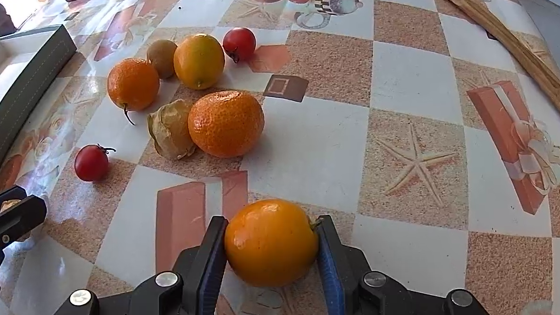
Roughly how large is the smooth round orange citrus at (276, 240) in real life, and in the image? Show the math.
Real span ≈ 3.3 cm
Opposite edges: (229, 262), (312, 225)
Apparent span = √((312 - 229)² + (262 - 225)²) = 91 px
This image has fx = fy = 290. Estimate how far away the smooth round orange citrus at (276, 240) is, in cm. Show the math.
Depth = focal length · real span / apparent span = 290 · 3.3 / 91 = 10.5 cm
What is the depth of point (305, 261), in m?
0.100
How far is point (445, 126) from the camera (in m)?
0.152
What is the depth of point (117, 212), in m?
0.147
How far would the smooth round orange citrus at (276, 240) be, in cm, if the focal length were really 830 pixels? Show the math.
Depth = focal length · real span / apparent span = 830 · 3.3 / 91 = 30.1 cm
